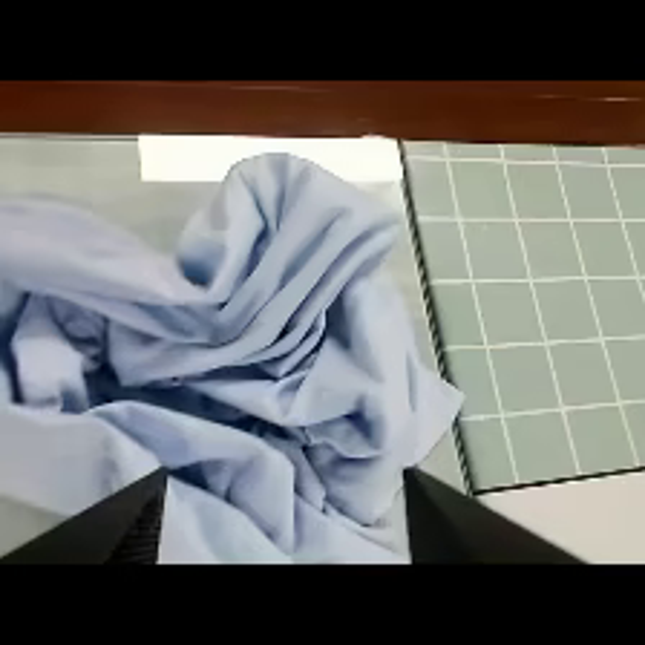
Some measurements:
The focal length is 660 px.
Along the optical axis, the surface at column 640, row 234 is offset behind the surface at column 159, row 185 by 4.1 in.
Along the optical axis, the surface at column 577, row 171 is offset behind the surface at column 479, row 479 by 4.3 in.
Seen from the camera, the surface at column 545, row 488 lies at a depth of 18.3 in.
